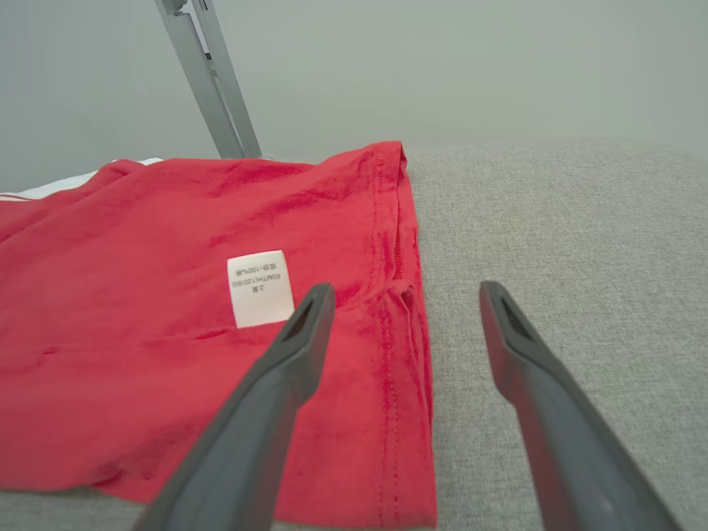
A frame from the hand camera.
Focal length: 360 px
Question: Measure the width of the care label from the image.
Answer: approx. 27 mm

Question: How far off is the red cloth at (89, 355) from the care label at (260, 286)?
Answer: approx. 89 mm

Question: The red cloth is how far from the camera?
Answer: approx. 167 mm

